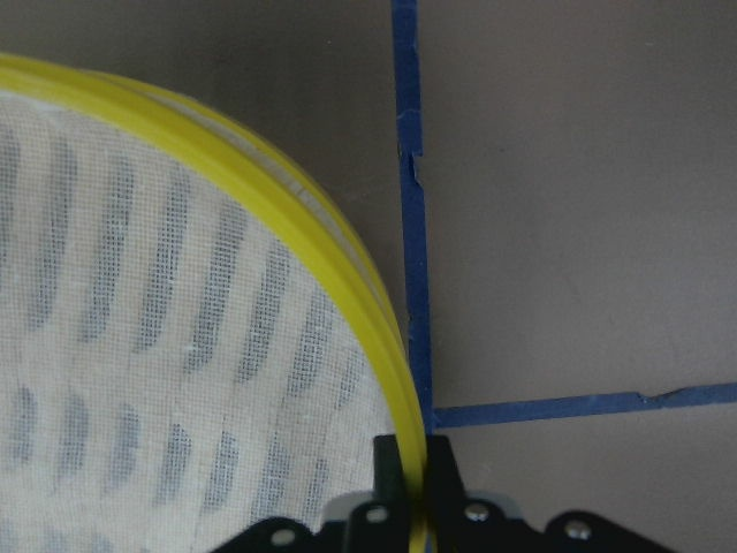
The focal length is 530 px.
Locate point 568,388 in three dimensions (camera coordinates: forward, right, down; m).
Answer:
(0.249, 0.090, 0.054)

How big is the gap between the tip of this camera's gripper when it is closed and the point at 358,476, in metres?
0.021

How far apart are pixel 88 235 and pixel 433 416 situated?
163 mm

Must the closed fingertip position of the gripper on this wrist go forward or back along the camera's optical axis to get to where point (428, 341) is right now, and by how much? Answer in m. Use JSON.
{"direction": "forward", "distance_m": 0.080}

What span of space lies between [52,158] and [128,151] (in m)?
0.022

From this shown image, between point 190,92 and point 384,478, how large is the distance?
6.47 inches

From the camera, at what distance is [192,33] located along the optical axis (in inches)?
8.14

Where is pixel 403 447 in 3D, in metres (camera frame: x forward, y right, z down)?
(0.135, 0.007, 0.044)

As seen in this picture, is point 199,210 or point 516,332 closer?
point 199,210

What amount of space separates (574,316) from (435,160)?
95 millimetres

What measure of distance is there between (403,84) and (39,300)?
0.152 m

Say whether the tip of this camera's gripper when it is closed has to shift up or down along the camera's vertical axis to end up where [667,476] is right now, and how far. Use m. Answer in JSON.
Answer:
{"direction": "down", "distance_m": 0.041}

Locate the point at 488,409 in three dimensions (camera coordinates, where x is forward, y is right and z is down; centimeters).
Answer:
(24.8, 5.3, 6.4)

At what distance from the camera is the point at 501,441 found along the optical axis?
9.92 inches

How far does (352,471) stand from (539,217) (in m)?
0.132

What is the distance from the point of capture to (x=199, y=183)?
0.151 metres

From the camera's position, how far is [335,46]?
0.211 m

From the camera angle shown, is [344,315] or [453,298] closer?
[344,315]

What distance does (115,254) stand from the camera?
0.523 feet

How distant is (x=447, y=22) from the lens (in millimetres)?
213

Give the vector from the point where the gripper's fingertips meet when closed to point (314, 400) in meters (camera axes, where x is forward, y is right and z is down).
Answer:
(0.011, -0.030, -0.019)

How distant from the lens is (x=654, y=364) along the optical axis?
249mm

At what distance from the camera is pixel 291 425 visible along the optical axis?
0.174 metres

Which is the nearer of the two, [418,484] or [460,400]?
[418,484]

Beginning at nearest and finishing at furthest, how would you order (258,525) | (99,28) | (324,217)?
1. (258,525)
2. (324,217)
3. (99,28)

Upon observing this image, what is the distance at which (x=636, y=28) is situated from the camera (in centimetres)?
21.8

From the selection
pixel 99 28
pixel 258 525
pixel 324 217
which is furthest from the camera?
pixel 99 28
